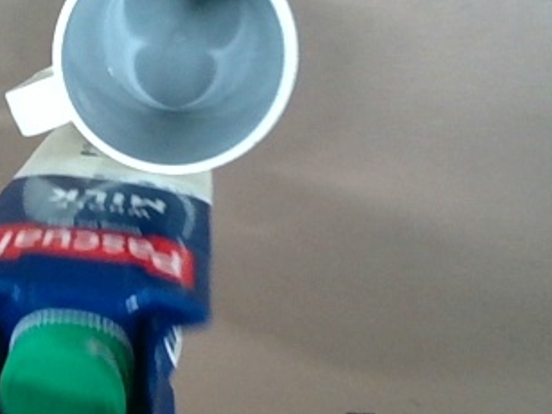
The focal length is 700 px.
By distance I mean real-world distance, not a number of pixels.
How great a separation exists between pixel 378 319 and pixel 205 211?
0.573 feet

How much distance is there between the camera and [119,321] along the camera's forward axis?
16.1 cm

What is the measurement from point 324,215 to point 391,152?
0.143 ft

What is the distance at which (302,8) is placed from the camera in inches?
12.51

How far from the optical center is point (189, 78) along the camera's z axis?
12.29 inches

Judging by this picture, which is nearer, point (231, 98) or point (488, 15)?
point (231, 98)

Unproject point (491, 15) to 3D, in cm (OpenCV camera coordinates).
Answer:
(9.6, -8.7, 32.7)

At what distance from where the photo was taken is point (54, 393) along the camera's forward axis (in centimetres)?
15.3

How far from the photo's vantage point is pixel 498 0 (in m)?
0.325

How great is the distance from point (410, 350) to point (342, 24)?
0.560 ft

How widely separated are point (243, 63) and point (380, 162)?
8.4cm

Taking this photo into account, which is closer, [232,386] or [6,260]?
[6,260]

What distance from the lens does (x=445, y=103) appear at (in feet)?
1.106

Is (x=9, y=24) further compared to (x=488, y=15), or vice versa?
(x=488, y=15)

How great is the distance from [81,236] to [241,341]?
7.97 inches

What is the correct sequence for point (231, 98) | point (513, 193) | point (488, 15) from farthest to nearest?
point (513, 193) > point (488, 15) > point (231, 98)

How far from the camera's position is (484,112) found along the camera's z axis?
34.0 cm

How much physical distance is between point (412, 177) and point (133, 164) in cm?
16.8

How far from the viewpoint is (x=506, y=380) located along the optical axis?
1.265 ft

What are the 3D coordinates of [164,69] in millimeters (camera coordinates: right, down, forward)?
(-51, -62, 310)

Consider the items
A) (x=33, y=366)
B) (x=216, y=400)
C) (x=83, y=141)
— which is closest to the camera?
(x=33, y=366)

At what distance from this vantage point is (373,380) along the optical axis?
0.380 metres

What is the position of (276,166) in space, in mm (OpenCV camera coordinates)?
(-1, -20, 339)
